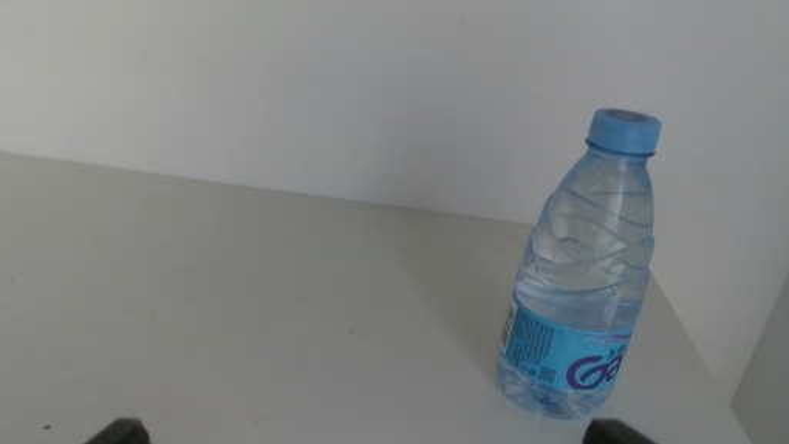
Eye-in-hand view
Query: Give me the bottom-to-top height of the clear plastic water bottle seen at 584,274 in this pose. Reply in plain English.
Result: The clear plastic water bottle seen at 584,274 rises 6 in from the tabletop.
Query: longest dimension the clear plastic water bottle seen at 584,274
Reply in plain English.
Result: Along its longest axis, the clear plastic water bottle seen at 584,274 measures 6 in.
